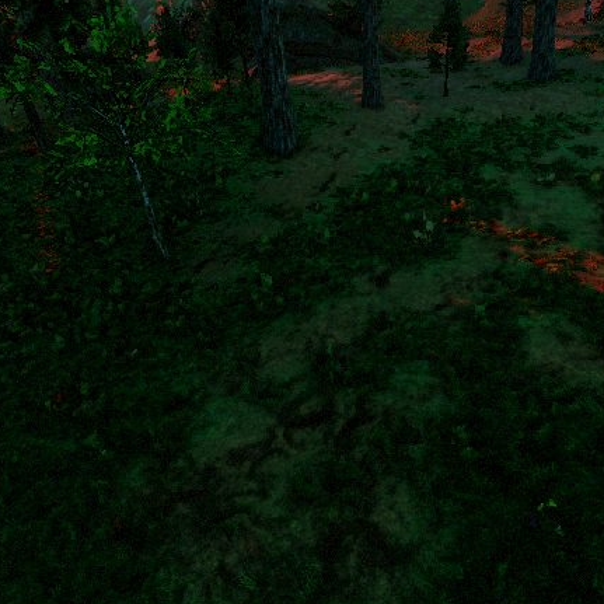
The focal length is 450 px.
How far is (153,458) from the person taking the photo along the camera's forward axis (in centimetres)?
623

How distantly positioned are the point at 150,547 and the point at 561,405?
5.15 meters

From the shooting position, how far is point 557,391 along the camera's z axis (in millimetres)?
5994

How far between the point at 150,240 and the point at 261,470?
7.77 meters

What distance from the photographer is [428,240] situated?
32.5 feet

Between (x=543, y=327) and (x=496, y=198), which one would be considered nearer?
(x=543, y=327)

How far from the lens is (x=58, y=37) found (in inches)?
721

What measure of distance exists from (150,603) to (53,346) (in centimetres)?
584

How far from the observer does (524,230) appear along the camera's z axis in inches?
390

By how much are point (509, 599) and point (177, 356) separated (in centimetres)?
599

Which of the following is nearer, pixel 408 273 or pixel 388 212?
pixel 408 273

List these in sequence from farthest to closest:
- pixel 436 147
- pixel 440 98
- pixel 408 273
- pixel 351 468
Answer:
1. pixel 440 98
2. pixel 436 147
3. pixel 408 273
4. pixel 351 468

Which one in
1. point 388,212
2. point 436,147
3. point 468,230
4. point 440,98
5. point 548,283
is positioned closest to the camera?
point 548,283

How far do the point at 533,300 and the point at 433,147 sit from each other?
8683mm

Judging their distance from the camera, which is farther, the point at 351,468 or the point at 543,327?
the point at 543,327

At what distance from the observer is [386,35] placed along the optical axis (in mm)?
33657

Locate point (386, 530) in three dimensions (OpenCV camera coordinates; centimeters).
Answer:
(86, 239, 494)

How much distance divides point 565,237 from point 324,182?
6.40 metres

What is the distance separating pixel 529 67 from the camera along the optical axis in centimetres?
2264

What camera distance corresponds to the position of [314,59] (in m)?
26.6

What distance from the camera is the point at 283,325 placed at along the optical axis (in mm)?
8682

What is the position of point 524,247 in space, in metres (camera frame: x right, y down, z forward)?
(4.41, -1.12, 9.40)

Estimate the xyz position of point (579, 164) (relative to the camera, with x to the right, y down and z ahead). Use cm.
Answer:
(756, -381, 1294)
